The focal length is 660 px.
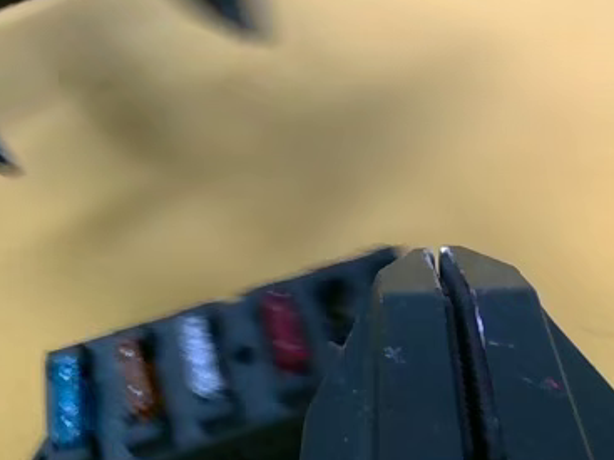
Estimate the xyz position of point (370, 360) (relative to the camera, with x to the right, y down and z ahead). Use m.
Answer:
(0.007, 0.014, 0.068)

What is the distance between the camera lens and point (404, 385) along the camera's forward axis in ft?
0.208

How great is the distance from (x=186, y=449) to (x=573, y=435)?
100 millimetres

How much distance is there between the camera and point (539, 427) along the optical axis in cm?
6.0

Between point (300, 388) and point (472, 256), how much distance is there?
7.1 cm

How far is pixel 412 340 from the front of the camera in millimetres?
68

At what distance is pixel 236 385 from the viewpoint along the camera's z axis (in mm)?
150

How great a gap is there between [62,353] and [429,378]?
0.382 feet

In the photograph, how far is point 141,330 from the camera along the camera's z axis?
16.0 centimetres

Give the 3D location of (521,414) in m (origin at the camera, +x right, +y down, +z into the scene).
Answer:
(0.020, 0.017, 0.061)

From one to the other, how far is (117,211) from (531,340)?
0.566ft

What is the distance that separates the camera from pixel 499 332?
0.069 m

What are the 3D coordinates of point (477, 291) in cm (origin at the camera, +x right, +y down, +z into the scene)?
(2.0, 0.7, 7.4)

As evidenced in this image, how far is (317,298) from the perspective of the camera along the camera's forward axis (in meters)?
0.160

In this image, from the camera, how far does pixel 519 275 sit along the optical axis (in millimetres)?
78

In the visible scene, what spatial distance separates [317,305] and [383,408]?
0.098 metres

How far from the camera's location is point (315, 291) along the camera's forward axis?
16.1 cm

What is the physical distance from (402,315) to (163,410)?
9.2 centimetres
